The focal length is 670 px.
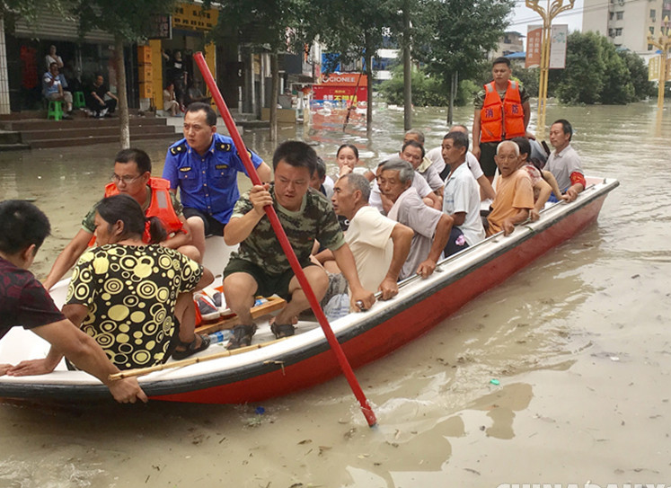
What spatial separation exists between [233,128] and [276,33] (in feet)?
36.4

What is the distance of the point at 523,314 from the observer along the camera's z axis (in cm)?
469

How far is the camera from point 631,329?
4.38 metres

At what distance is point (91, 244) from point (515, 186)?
10.3 feet

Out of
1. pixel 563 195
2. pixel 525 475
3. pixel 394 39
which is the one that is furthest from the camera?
pixel 394 39

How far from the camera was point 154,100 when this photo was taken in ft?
58.8

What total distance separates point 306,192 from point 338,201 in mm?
656

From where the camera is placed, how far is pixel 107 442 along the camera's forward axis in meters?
2.94

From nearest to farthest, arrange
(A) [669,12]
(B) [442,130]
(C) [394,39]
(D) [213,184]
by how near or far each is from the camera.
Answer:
(D) [213,184]
(C) [394,39]
(B) [442,130]
(A) [669,12]

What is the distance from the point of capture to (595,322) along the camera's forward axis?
4531mm

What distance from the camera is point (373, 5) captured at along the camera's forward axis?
51.2 feet

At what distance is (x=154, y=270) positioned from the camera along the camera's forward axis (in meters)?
2.77

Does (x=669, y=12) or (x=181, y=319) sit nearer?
(x=181, y=319)

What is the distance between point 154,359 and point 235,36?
13.4m

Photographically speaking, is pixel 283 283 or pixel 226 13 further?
pixel 226 13

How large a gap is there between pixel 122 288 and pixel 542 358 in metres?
2.49

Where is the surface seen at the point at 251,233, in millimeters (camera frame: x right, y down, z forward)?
(-436, -56, 3475)

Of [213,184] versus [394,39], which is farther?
[394,39]

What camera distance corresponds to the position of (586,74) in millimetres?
46727

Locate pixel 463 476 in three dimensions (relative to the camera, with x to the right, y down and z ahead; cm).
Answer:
(53, 97, 277)

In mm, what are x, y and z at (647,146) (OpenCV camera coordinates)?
(7828, -2436, 16629)

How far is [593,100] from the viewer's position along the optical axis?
47989mm

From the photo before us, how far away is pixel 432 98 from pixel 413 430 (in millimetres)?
37919
